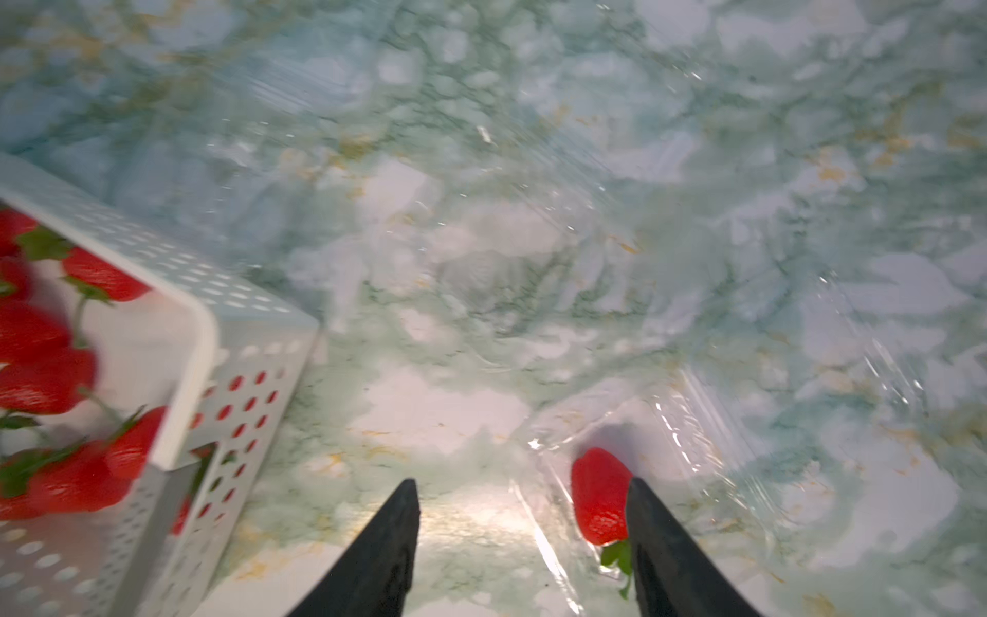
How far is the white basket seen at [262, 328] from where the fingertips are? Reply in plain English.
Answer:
Close to 14.8 cm.
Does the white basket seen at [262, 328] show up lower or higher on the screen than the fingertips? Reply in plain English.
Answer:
In the photo, the white basket seen at [262, 328] appears higher than the fingertips.
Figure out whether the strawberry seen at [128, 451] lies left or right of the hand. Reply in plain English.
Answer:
Confirmed: left.
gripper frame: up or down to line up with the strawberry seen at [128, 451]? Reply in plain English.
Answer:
Move the gripper down.
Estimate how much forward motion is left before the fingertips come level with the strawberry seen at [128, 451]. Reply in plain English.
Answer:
8.0 cm in the pointing direction.
